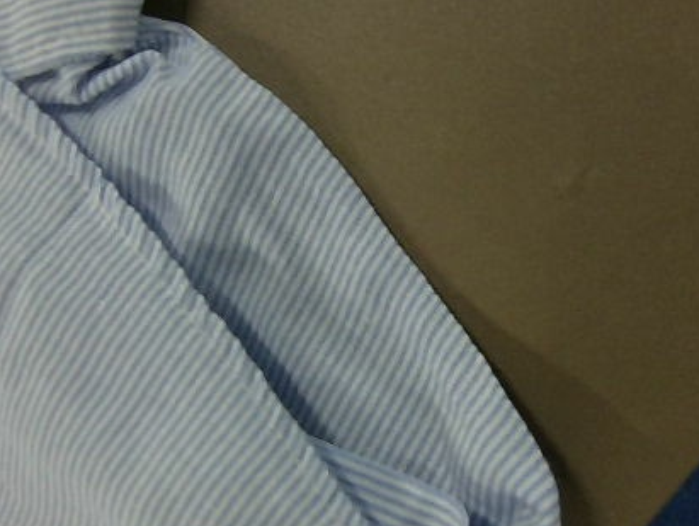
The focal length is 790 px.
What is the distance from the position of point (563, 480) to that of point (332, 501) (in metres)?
0.048

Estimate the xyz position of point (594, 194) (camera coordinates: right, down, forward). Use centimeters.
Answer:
(4.9, -1.4, 15.5)

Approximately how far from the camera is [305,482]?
167mm

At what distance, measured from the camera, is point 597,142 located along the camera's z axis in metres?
0.154

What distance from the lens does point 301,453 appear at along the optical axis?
16.8 centimetres

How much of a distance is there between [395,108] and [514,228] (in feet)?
0.121

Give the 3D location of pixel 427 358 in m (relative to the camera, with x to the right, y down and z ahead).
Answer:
(0.017, 0.021, 0.170)

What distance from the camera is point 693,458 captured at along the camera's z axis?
150 mm

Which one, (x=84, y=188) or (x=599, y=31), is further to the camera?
(x=84, y=188)

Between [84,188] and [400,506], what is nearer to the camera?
[400,506]

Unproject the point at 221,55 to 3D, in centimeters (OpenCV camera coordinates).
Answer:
(-2.9, -4.7, 18.0)

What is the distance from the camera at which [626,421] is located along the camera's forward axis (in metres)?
0.155

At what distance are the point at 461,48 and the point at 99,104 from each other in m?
0.088

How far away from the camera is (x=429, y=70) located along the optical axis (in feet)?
0.546

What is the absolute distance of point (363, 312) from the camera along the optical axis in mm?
175

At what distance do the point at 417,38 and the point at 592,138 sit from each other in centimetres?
4.3

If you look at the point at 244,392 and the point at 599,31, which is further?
the point at 244,392

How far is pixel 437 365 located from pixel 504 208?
0.119ft

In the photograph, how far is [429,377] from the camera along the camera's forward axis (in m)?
0.170

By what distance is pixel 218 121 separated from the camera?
0.584ft

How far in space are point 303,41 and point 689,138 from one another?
8.6 cm
